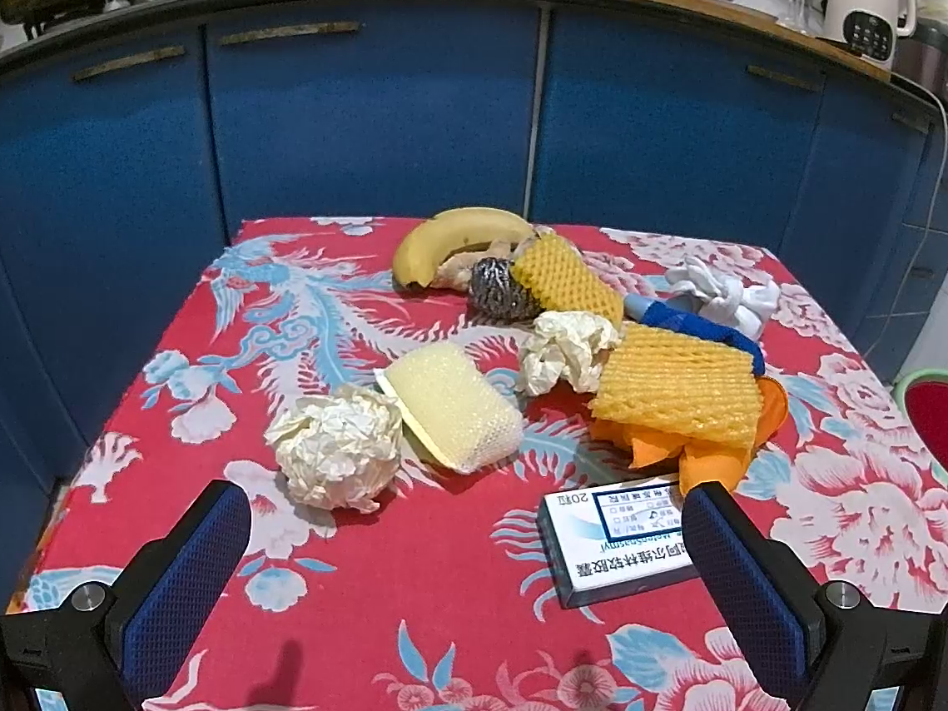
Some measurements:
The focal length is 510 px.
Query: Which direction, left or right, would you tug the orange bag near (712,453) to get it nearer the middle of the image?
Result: Left.
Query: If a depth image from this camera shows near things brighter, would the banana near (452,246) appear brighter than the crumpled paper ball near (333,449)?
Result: No.
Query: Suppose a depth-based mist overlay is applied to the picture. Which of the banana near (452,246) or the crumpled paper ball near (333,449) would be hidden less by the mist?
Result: The crumpled paper ball.
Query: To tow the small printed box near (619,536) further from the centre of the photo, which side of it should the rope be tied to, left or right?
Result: Right.
